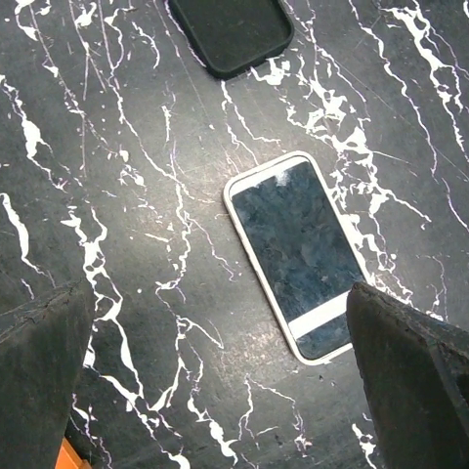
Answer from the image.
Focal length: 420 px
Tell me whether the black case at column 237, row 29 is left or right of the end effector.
Right
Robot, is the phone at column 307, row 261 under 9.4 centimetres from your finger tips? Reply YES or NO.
NO
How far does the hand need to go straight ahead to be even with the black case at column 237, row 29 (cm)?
25.5 centimetres
